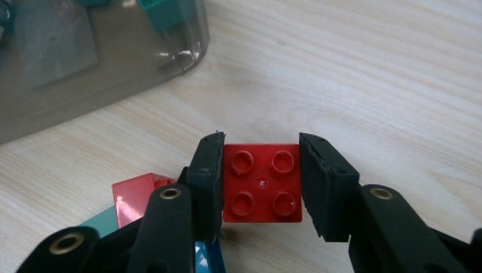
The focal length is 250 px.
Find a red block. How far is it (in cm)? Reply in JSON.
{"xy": [262, 165], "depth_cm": 9.4}
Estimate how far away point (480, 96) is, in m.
0.14
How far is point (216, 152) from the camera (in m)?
0.08
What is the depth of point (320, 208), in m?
0.08
